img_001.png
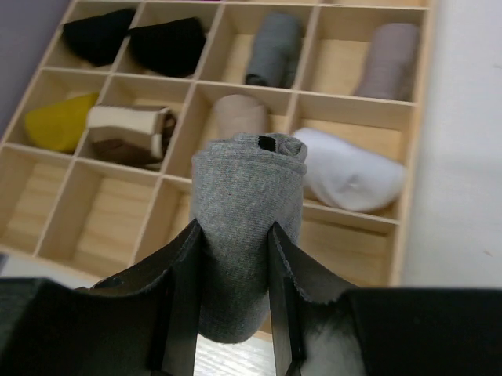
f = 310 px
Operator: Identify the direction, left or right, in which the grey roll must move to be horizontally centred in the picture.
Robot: left
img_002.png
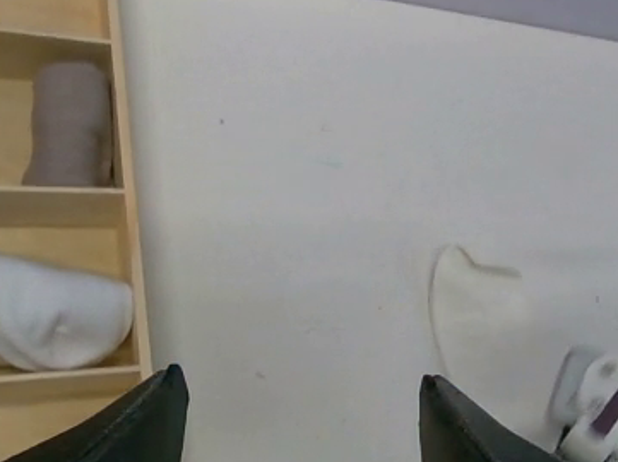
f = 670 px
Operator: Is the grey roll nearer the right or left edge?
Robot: left
